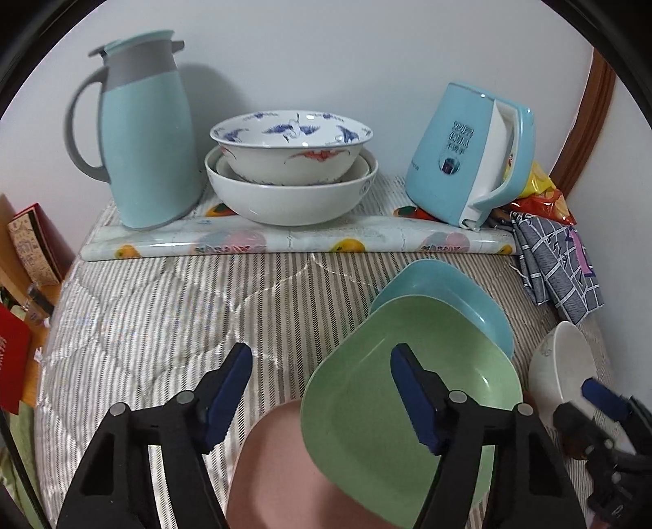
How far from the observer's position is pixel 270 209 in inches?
8.49

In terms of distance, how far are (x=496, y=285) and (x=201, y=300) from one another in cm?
34.8

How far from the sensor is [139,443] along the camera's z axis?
0.178ft

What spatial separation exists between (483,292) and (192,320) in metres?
0.285

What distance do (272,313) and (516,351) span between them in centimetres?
27.3

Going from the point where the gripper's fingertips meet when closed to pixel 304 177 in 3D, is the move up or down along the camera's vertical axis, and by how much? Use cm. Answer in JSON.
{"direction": "up", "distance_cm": 13.0}

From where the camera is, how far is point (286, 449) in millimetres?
141

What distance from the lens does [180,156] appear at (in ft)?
0.746

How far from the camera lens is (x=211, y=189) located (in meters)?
0.315

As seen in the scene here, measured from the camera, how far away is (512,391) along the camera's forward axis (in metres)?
0.132

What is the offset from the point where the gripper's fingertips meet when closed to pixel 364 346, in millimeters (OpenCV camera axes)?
(28, 6, 25)

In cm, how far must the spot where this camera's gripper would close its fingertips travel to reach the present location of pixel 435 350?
9.1

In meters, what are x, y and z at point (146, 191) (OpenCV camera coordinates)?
(-0.198, -0.103, 0.218)

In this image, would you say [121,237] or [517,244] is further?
[517,244]

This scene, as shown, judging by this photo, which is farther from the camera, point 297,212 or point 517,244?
point 517,244

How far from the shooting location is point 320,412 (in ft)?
0.421

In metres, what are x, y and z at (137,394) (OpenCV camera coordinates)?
(-0.154, 0.093, 0.152)

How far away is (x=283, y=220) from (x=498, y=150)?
10.41 inches

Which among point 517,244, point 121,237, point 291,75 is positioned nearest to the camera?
point 121,237

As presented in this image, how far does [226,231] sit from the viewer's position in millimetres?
237

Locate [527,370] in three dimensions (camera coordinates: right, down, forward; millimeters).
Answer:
(236, 101, 203)

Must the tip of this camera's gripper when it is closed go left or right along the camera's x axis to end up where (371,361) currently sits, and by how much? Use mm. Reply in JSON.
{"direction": "right", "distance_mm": 33}

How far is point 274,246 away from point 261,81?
0.246m

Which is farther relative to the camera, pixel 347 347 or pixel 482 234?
pixel 482 234

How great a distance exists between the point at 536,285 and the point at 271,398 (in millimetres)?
365

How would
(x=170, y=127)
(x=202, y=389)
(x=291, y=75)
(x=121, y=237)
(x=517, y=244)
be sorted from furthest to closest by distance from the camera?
(x=517, y=244), (x=291, y=75), (x=121, y=237), (x=170, y=127), (x=202, y=389)

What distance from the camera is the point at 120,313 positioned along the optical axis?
0.624 feet
